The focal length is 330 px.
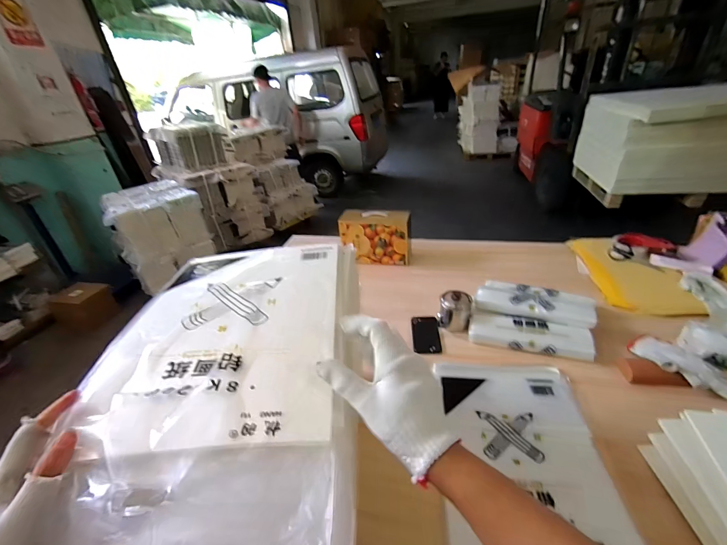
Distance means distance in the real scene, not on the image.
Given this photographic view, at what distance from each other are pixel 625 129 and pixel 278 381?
7.563ft

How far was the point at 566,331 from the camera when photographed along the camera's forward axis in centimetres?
81.5

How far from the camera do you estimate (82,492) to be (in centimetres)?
26.6

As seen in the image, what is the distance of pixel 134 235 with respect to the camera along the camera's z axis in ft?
6.358

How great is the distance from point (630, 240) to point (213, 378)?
131.6 centimetres

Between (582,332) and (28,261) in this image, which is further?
(28,261)

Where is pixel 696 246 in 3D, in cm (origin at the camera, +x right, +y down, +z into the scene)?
(106.6, -8.4, 104.9)

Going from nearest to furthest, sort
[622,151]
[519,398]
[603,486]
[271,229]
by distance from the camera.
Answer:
[603,486] < [519,398] < [622,151] < [271,229]

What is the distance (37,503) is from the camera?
0.256 metres

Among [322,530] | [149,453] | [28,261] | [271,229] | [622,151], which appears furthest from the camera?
[271,229]

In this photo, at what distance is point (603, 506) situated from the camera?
54.2cm

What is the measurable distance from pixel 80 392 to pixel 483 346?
2.681 ft

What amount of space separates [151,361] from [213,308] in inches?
3.82

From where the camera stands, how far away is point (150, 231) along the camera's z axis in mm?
1913

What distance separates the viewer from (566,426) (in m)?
0.653

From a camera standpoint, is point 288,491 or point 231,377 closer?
point 288,491

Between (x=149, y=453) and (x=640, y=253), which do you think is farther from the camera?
(x=640, y=253)

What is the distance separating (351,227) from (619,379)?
0.875 m

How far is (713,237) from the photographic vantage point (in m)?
0.982

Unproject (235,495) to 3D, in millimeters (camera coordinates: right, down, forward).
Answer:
(-97, 170, 248)

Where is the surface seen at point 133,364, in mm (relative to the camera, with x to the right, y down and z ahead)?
(-252, 101, 357)

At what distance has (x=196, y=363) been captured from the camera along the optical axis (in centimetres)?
35.9

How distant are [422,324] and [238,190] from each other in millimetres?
2135
